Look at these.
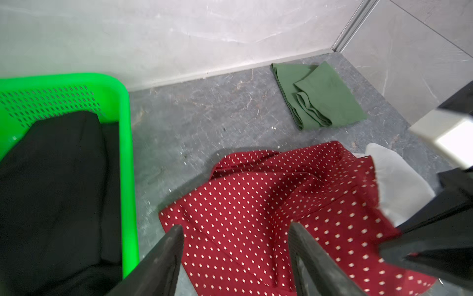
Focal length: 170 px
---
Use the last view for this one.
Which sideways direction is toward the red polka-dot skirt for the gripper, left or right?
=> right
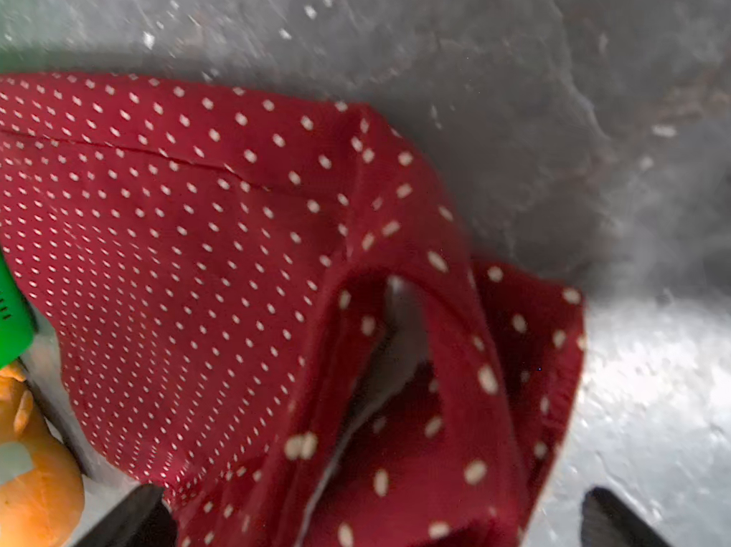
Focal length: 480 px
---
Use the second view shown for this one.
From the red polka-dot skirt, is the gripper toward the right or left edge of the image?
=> right
